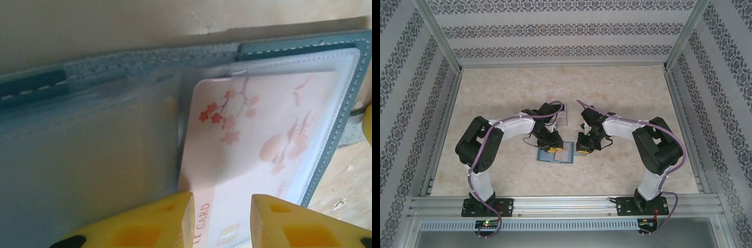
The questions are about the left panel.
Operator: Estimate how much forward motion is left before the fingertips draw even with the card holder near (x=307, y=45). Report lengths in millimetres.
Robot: 18 millimetres
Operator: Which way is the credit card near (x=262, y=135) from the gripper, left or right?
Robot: Right
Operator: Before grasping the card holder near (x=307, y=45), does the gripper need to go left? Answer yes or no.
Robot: No
